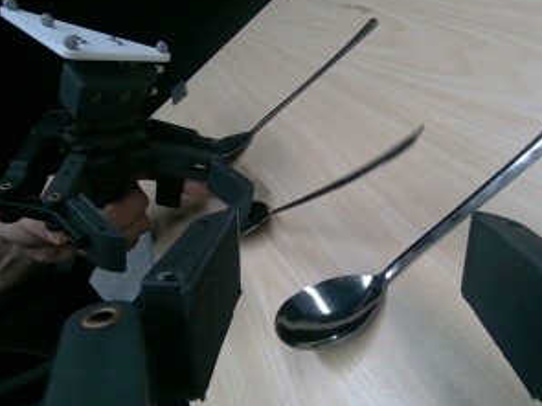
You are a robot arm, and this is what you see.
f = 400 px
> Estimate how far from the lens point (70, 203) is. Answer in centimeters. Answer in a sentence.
The estimated depth of point (70, 203) from the camera is 21.0 cm.
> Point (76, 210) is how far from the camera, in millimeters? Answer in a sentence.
Along the camera's viewing axis, point (76, 210) is 206 mm out.
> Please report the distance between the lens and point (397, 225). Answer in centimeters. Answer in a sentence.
Looking through the camera, point (397, 225) is about 19.2 cm away.
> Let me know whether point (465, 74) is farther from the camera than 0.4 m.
No.
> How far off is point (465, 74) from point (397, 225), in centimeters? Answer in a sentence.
As the crow flies, point (397, 225) to point (465, 74) is 10.3 cm.
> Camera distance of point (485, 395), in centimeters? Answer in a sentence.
In camera coordinates, point (485, 395) has a depth of 12.9 cm.
